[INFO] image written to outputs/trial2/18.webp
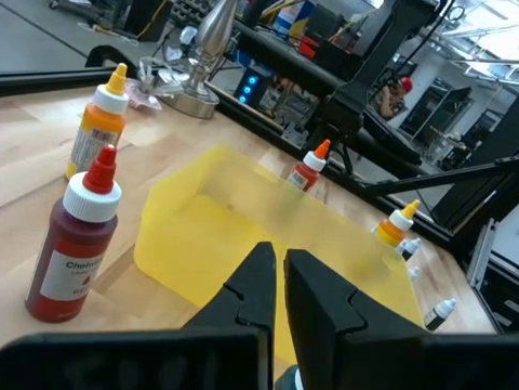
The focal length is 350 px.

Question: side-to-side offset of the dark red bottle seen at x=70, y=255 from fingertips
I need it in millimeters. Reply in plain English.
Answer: 112 millimeters left, approximately.

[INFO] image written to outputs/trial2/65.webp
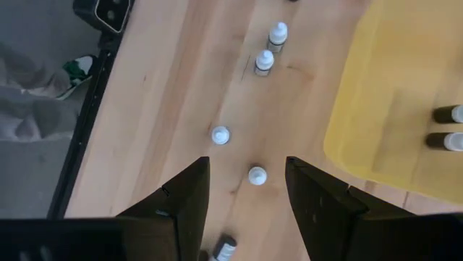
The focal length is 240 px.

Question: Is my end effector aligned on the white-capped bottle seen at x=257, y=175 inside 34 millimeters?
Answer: No

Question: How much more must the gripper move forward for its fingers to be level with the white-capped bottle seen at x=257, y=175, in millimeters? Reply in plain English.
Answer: Approximately 100 millimeters.

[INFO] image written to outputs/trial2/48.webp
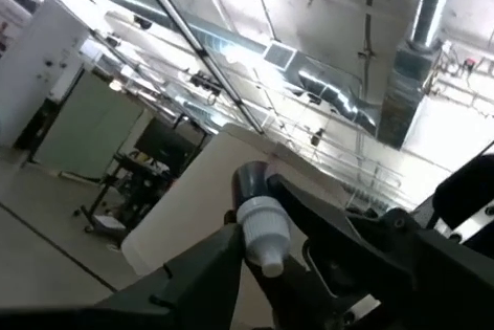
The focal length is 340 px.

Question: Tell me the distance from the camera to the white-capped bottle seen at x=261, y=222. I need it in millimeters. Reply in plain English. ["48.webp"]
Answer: Looks like 107 millimeters.

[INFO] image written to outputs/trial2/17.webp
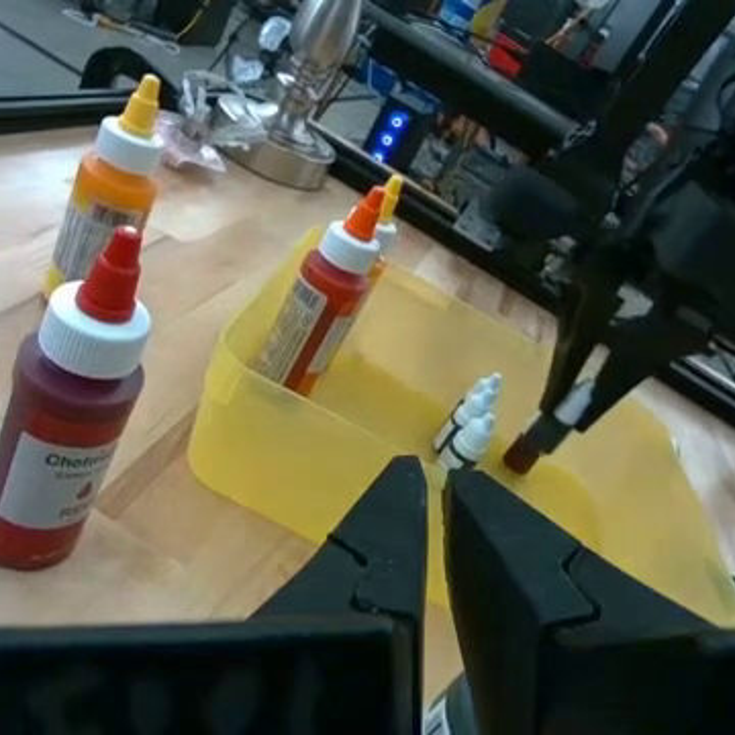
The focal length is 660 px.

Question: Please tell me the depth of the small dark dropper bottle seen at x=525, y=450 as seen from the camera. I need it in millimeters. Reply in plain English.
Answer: It's roughly 400 millimeters from the lens.

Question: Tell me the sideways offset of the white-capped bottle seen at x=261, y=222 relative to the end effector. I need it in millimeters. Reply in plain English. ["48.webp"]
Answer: Probably 22 millimeters left.

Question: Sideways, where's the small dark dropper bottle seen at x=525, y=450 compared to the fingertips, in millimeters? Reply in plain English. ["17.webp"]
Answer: That's 76 millimeters right.

